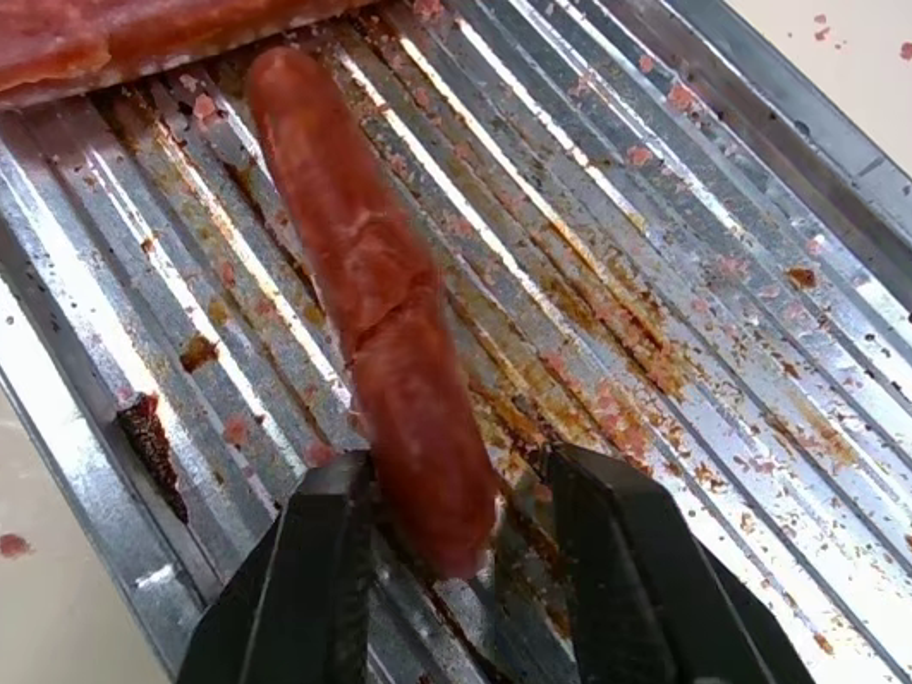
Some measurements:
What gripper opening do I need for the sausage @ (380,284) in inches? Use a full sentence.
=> The width across the sausage @ (380,284) works out to 0.7 inches.
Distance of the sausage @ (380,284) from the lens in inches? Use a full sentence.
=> From the lens, the sausage @ (380,284) is about 4.0 inches away.
